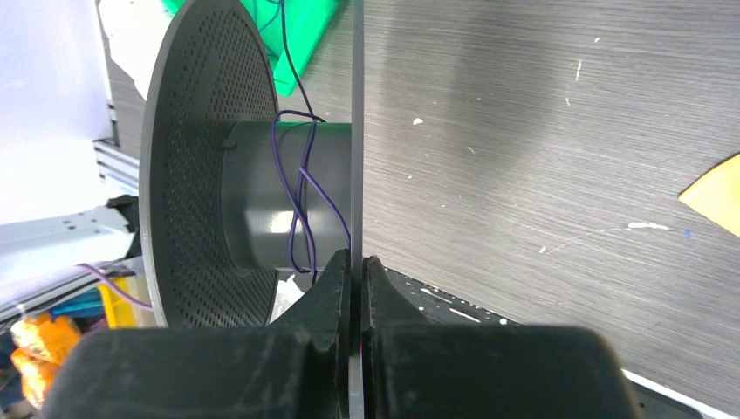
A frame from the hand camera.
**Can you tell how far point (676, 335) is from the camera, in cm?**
34.8

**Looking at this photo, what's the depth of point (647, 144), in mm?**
310

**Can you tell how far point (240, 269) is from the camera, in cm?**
17.8

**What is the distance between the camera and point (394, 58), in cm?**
39.3

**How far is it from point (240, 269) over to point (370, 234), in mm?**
318

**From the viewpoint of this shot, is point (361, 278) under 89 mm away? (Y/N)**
N

